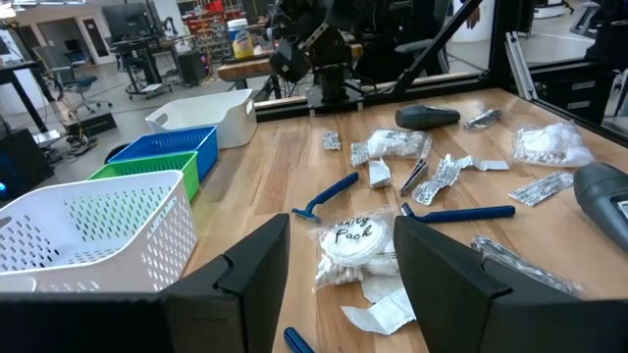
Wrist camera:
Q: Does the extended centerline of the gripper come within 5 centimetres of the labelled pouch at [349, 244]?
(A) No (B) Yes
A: A
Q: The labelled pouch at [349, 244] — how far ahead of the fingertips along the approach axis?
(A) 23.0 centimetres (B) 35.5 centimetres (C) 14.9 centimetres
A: C
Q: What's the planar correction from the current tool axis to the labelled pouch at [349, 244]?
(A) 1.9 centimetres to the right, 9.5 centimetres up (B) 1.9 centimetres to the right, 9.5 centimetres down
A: B
